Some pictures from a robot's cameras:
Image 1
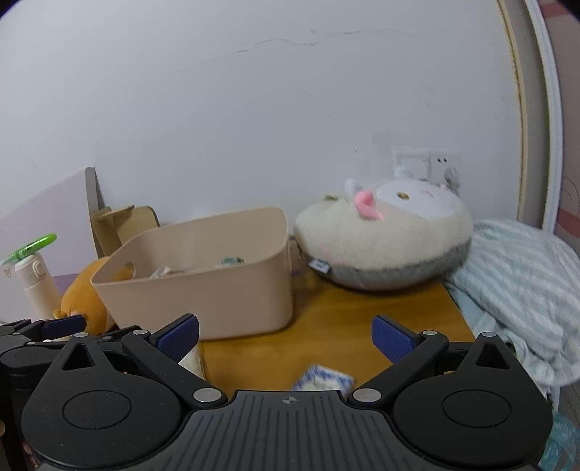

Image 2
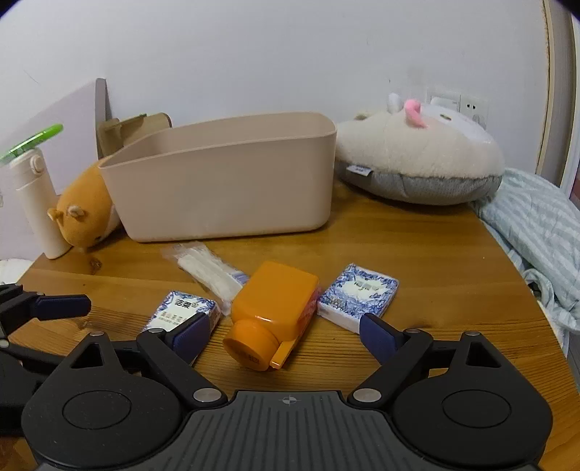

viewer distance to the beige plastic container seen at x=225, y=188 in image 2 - 268 millimeters
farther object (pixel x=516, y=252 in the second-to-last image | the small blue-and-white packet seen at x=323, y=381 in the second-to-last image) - pixel x=516, y=252 in the second-to-last image
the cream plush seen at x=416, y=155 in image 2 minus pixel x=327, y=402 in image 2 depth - 229 millimeters
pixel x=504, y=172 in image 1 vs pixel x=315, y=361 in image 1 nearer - pixel x=315, y=361 in image 1
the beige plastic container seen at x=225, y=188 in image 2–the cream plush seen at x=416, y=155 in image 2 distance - 225 millimeters
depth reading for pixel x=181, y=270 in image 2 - 279 millimeters
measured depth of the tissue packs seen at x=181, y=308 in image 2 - 205 millimeters
